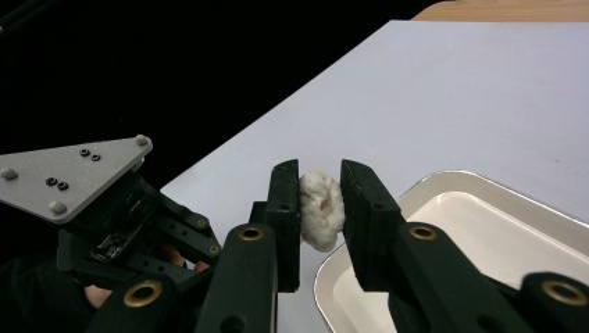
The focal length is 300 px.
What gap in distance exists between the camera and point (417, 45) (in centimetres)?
43.8

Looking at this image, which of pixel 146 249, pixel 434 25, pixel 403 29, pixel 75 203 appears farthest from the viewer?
pixel 403 29

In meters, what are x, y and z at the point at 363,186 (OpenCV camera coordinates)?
(0.019, 0.006, 0.082)

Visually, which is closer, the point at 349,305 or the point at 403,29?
the point at 349,305

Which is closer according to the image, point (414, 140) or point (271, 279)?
point (271, 279)

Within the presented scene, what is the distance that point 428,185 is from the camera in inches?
9.21

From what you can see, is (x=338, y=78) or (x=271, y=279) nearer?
(x=271, y=279)

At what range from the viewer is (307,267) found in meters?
0.255

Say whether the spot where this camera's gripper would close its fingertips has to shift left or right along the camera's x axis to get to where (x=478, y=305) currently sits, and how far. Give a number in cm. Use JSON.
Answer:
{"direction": "right", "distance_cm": 2.1}

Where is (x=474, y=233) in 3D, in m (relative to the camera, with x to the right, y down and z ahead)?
(0.123, 0.046, 0.205)

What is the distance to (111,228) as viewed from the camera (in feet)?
0.535

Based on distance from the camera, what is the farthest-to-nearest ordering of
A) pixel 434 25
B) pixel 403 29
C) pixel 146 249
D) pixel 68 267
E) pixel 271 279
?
pixel 403 29, pixel 434 25, pixel 146 249, pixel 68 267, pixel 271 279

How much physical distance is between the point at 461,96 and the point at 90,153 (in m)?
0.327

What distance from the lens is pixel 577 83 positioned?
0.254 meters

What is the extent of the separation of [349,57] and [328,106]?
143mm

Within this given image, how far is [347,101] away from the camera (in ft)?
1.361

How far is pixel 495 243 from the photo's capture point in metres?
0.194

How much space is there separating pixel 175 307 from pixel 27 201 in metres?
0.119

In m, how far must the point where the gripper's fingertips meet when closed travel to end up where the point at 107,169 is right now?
0.102

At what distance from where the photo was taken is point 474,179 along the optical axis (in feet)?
0.706

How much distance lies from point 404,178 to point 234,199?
20.9 cm

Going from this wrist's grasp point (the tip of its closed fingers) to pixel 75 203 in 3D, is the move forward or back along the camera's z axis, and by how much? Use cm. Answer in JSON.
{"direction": "forward", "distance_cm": 2.0}

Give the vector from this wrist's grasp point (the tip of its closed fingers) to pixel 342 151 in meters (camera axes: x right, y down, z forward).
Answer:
(0.046, -0.023, 0.231)

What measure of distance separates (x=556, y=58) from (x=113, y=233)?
1.294ft

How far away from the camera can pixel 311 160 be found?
1.179ft

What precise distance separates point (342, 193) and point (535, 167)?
0.205m

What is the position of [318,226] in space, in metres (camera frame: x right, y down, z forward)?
(0.007, 0.017, 0.086)
